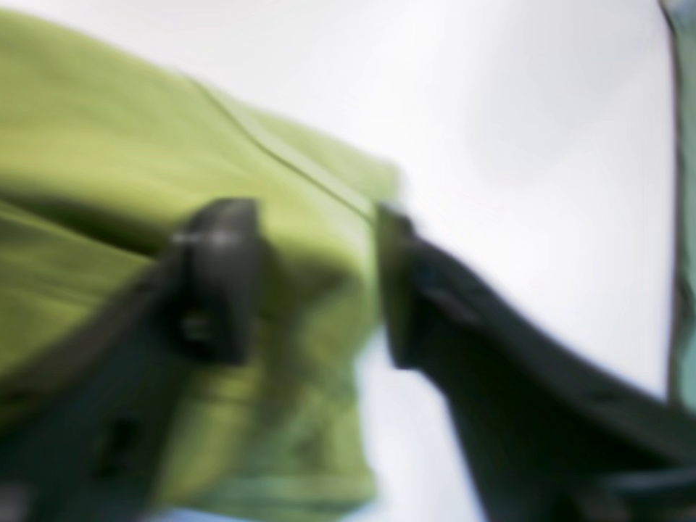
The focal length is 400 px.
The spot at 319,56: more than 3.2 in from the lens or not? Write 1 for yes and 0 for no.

1

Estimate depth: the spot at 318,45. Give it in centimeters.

20.5 cm

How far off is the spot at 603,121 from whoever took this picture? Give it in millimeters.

312 mm

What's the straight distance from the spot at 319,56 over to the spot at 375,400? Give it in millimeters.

173 mm

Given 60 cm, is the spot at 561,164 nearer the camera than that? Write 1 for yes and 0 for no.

1

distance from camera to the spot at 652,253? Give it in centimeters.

30.0 cm

